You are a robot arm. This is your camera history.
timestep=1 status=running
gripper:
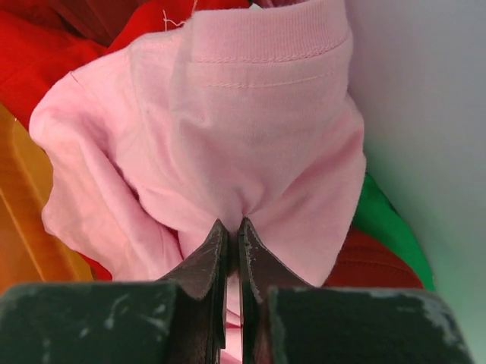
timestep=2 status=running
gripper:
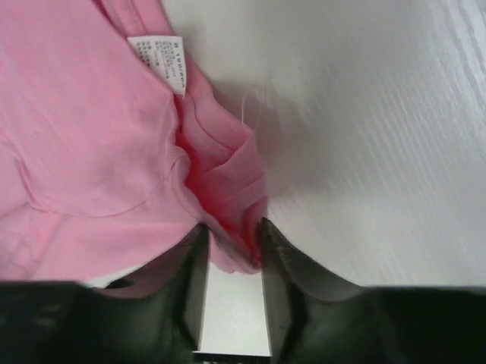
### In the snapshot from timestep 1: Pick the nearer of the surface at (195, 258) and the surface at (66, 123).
Closer: the surface at (195, 258)

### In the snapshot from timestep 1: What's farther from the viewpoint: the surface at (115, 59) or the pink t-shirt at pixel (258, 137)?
The farther one is the surface at (115, 59).

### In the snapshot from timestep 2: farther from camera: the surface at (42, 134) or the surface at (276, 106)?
That's the surface at (42, 134).

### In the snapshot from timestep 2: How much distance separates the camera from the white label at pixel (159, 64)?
15.6cm, roughly.

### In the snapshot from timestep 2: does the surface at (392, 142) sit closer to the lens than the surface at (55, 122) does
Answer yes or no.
Yes.

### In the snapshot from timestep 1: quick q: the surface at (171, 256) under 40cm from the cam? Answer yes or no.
Yes.

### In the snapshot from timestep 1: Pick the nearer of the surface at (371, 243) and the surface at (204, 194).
The surface at (204, 194), I think.

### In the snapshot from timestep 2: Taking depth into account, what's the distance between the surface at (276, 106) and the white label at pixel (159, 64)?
About 6.6cm.

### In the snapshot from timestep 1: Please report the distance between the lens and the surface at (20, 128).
Somewhere near 30.4cm.

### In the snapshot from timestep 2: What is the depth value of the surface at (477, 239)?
Roughly 14.1cm.

